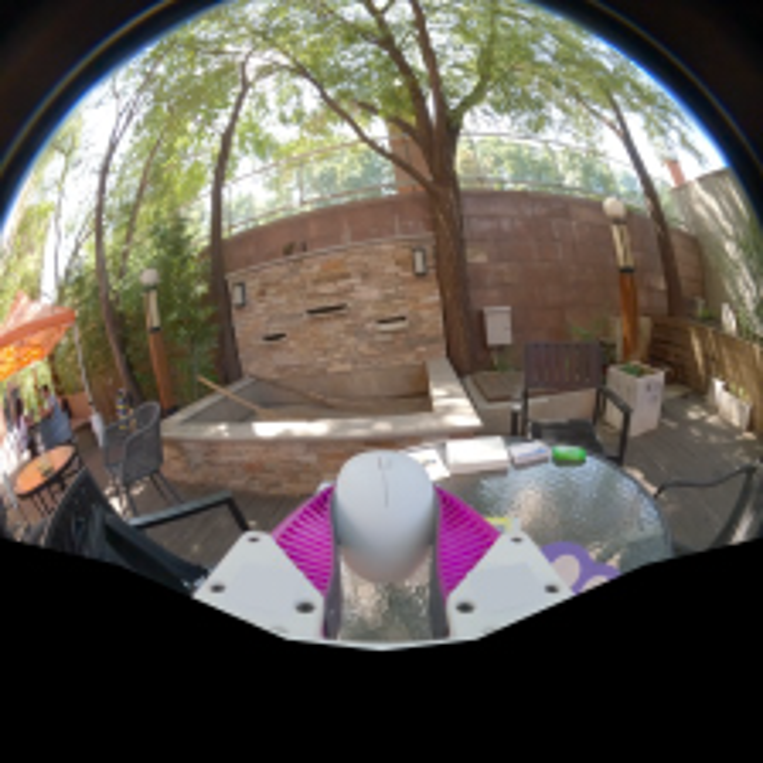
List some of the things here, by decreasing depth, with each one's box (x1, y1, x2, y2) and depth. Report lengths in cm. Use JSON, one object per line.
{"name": "white electrical box", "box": [484, 307, 511, 347], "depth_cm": 324.7}
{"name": "lamp post", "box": [140, 269, 177, 416], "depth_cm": 252.4}
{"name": "black chair", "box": [521, 344, 630, 467], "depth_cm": 149.4}
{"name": "white box", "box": [446, 436, 508, 473], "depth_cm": 70.0}
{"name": "green object", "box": [552, 446, 586, 463], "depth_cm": 63.0}
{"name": "purple scissors", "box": [542, 542, 620, 593], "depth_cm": 30.4}

